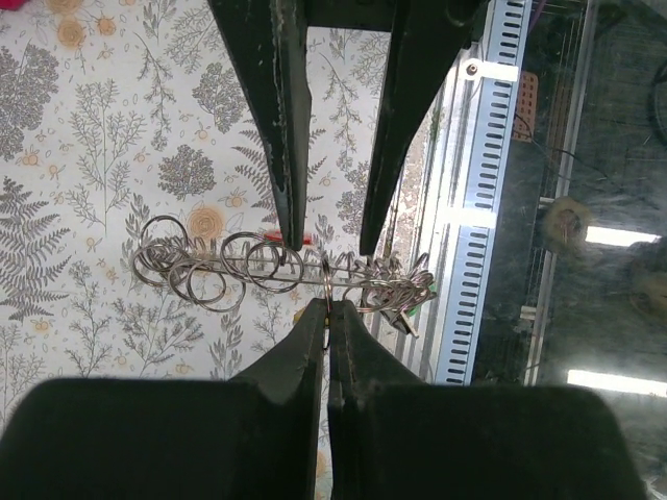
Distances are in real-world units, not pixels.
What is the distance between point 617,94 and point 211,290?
49.7 centimetres

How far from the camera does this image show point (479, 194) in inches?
17.47

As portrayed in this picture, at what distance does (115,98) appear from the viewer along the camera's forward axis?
0.43 m

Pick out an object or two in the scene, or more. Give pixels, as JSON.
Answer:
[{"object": "tangled silver metal keyring chain", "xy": [225, 270]}, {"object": "small red-headed key", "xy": [274, 238]}]

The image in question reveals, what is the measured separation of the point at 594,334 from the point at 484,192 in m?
0.20

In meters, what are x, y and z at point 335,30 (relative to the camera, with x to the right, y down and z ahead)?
(-0.001, -0.244, 0.436)

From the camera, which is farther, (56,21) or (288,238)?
(56,21)

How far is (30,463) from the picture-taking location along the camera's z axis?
2.9 cm

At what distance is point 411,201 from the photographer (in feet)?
1.46

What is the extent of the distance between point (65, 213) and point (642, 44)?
660mm

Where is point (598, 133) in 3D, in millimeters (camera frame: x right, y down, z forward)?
(290, -135, 443)

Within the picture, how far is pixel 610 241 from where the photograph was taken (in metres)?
0.45

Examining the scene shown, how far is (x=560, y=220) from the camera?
1.461ft

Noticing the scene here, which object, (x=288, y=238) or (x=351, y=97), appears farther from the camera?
(x=351, y=97)

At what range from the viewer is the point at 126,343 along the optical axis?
44.4 cm

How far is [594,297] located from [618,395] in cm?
11.6

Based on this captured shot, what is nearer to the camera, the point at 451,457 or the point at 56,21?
the point at 451,457

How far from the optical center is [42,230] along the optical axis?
0.44 m
